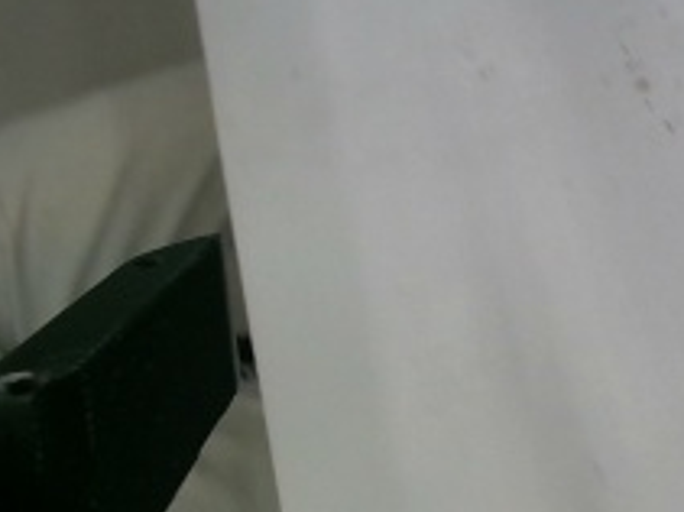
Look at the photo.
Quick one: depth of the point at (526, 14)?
0.307 m.
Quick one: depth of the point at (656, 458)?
0.236 m.
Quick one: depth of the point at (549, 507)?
0.241 m.
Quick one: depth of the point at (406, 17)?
0.323 m.
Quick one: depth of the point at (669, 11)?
0.289 m.
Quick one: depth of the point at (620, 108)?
0.281 m.
